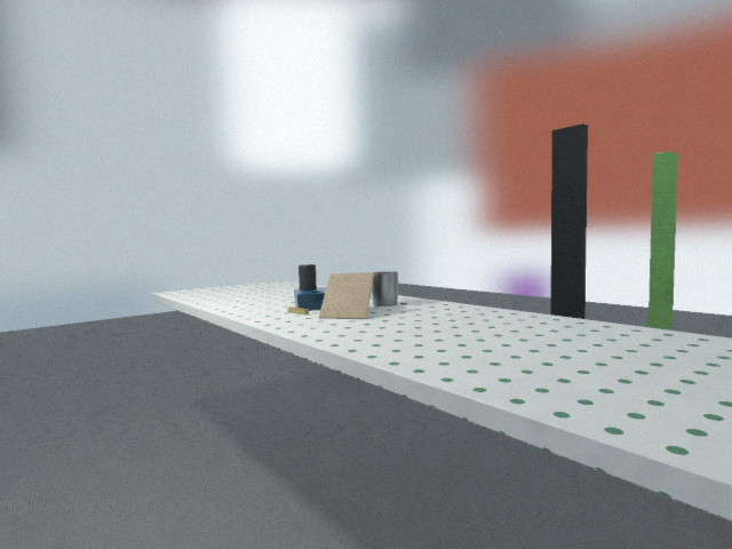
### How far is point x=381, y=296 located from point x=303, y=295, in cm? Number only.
19.8

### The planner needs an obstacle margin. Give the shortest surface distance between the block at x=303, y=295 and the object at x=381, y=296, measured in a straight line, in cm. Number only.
10.4

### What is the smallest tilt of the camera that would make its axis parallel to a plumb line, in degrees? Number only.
85

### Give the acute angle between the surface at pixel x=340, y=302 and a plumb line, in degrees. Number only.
47

